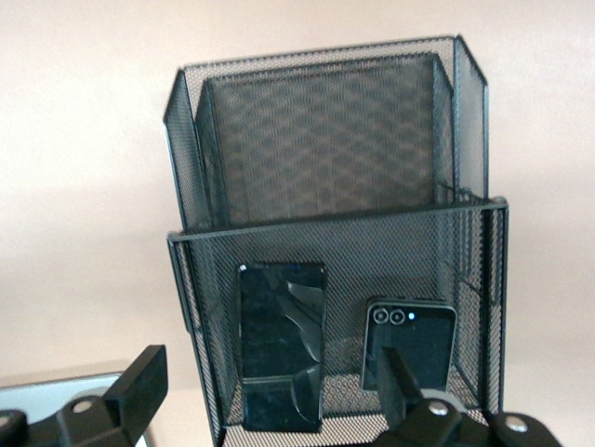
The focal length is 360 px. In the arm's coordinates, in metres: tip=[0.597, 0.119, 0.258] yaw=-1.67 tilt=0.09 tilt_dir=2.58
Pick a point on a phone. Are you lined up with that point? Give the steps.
Phone: pixel (284, 295)
Spot straight below the gripper: (291, 267)
Gap right in the image ≈ -0.006 m
Gap up in the image ≈ -0.024 m
Image right, in the arm's axes = (cos(yaw), sin(yaw)) = (cos(-1.67), sin(-1.67)) = (-0.099, -0.995)
Image up, in the arm's axes = (-sin(yaw), cos(yaw)) = (0.995, -0.099)
Move = gap right × image right + gap up × image up = -0.006 × (-0.099, -0.995) + (-0.024) × (0.995, -0.099) = (-0.023, 0.008) m
New position = tip + move = (0.597, 0.119) + (-0.023, 0.008) = (0.574, 0.127) m
Distance to move = √((-0.023)² + 0.008²) = 0.024 m
Lined up (within 0.02 m)? 0.024 ≥ 0.02, so no
